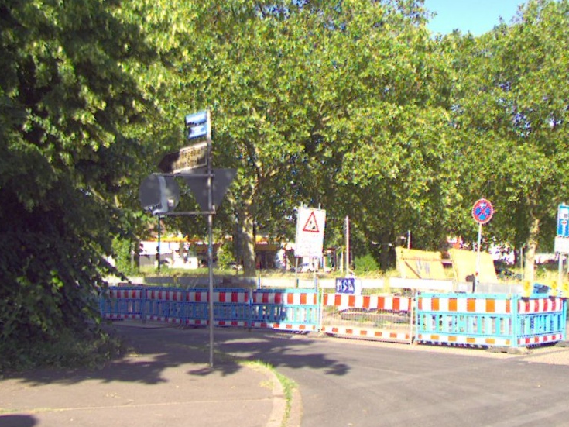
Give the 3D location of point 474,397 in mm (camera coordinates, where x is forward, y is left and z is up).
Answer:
(9238, -2215, -2099)

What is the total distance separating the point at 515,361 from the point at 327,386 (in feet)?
15.0

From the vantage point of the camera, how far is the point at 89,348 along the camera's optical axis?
34.4ft

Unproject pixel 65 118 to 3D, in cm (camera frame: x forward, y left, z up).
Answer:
(1104, 321, 133)

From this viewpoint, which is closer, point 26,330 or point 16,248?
point 26,330

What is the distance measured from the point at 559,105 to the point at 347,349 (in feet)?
117

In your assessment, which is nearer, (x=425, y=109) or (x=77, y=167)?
(x=77, y=167)

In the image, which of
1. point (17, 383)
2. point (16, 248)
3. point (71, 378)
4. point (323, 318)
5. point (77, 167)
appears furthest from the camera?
point (323, 318)

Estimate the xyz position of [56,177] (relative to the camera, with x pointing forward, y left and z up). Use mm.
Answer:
(11558, 3519, 539)

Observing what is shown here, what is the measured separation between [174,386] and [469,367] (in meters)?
5.30

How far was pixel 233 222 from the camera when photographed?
52.9 m

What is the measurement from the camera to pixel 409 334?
16677 millimetres

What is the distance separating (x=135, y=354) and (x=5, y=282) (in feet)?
7.76

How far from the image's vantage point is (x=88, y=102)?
10458 millimetres

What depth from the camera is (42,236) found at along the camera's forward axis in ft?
36.5

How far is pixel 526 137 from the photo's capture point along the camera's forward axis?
1976 inches

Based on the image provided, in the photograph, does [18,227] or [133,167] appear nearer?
[18,227]

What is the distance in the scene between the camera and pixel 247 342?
637 inches

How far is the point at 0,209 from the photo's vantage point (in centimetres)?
1152

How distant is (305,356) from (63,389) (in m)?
6.10

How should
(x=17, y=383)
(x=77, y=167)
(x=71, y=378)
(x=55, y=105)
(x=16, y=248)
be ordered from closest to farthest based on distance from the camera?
(x=17, y=383) < (x=71, y=378) < (x=55, y=105) < (x=16, y=248) < (x=77, y=167)

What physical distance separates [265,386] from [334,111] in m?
20.7

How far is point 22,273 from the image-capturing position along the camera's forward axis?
11.2m
